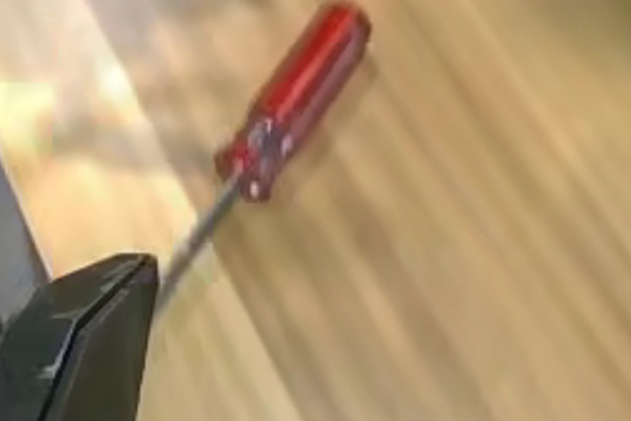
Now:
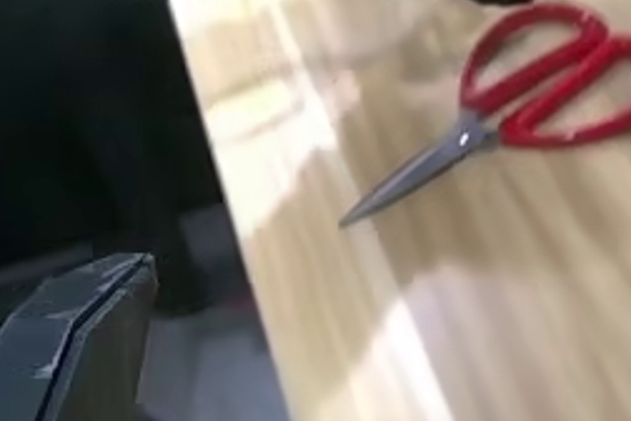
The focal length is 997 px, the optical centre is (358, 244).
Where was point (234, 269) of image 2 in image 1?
out of view
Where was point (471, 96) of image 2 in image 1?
out of view
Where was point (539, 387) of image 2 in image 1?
[238, 93]
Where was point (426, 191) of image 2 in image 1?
out of view
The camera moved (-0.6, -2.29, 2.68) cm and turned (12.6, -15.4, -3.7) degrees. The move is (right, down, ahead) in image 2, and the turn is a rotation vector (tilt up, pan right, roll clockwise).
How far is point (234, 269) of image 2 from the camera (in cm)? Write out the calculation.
In image 1: out of view, so can't triangulate
Estimated depth ≈ 116.0 cm
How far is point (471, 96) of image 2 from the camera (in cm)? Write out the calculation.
In image 1: out of view, so can't triangulate
Estimated depth ≈ 44.1 cm
